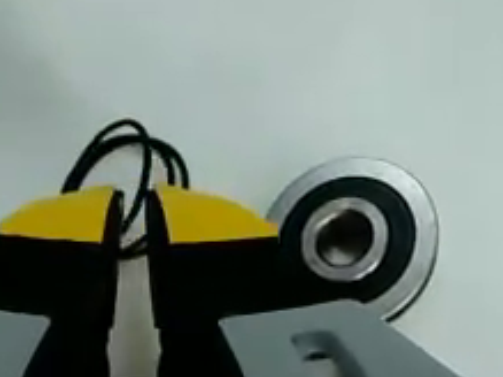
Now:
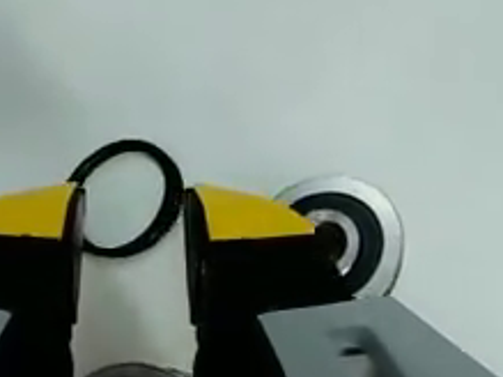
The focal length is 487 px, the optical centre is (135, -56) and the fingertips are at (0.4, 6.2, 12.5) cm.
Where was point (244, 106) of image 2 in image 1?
[252, 87]
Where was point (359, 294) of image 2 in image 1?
[390, 292]
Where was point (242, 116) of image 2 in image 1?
[250, 97]
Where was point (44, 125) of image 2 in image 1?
[47, 120]
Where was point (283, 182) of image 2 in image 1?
[301, 167]
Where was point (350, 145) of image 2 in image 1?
[370, 123]
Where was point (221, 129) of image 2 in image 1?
[231, 113]
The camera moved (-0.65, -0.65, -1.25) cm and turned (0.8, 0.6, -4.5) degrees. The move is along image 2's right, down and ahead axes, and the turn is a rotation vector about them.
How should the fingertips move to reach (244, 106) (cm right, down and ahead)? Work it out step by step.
Match in image 1: (252, 87)
Lens distortion: too large to triangulate
Estimated depth ≈ 16.3 cm
Right of the camera ≈ 3.9 cm
Down from the camera ≈ 5.8 cm
From the fingertips = (right, down, depth) − fingertips = (3.9, 5.8, 16.3) − (0.4, 6.2, 12.5) = (3.5, -0.4, 3.8) cm
Between the fingers? no
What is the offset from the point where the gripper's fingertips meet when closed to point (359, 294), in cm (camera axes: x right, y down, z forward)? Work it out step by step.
Match in image 1: (390, 292)
Lens distortion: too large to triangulate
Estimated depth ≈ 8.6 cm
Right of the camera ≈ 5.4 cm
Down from the camera ≈ 8.4 cm
From the fingertips = (right, down, depth) − fingertips = (5.4, 8.4, 8.6) − (0.4, 6.2, 12.5) = (5.0, 2.2, -3.9) cm
Between the fingers? no
